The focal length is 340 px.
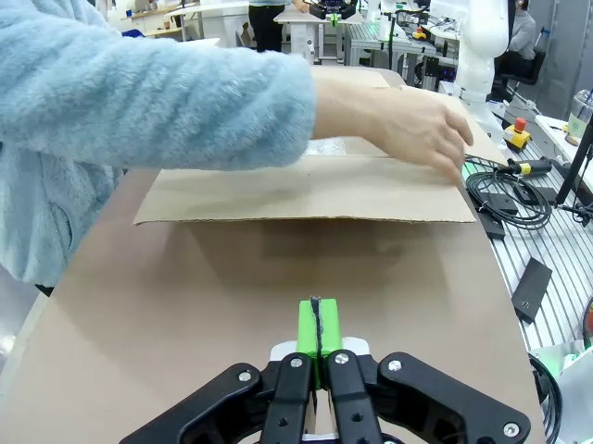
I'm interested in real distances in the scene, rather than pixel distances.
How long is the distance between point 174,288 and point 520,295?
568 millimetres

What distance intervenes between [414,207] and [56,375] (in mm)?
426

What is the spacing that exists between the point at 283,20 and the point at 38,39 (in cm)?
207.2

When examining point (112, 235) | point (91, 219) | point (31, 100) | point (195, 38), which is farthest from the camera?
point (195, 38)

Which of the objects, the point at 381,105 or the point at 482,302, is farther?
the point at 482,302

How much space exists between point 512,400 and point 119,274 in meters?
0.485

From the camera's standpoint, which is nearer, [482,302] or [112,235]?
[482,302]

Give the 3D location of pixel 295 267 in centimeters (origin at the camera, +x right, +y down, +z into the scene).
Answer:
(0.0, 5.0, 40.1)

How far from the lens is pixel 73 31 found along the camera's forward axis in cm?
23.5

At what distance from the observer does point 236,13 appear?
3249 millimetres

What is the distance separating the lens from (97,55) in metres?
0.236

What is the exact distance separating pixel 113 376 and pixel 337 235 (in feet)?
1.058

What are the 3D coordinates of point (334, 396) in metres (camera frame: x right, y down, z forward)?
(0.011, 0.048, 0.085)

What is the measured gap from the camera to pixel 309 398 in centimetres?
8.7

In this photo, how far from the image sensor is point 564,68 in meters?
2.455

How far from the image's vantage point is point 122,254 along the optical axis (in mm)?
415

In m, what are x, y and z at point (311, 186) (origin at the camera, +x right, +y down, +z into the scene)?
(0.017, -0.041, 0.344)

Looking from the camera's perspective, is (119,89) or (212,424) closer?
(212,424)

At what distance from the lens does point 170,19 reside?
3.381 m

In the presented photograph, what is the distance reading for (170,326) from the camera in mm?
340

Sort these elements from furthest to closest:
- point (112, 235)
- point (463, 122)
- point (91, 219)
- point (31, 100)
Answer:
1. point (91, 219)
2. point (112, 235)
3. point (463, 122)
4. point (31, 100)

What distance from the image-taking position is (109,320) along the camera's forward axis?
34.1 centimetres

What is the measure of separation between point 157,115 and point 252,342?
0.235m
